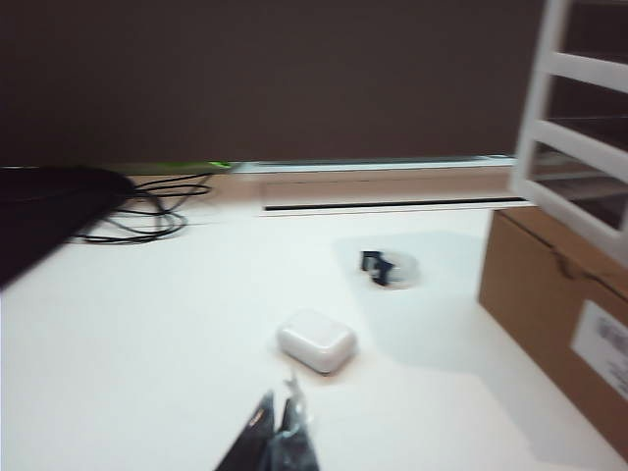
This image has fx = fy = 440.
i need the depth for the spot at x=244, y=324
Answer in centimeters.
It's 35.9 centimeters away.
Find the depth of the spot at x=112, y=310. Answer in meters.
0.370 meters or so.
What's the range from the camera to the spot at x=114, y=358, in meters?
0.323 meters from the camera.
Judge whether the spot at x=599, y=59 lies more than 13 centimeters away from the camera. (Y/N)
Y
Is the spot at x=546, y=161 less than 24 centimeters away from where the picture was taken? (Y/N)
N
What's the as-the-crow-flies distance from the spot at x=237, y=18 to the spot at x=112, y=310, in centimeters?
Straight line: 42.7 centimeters.
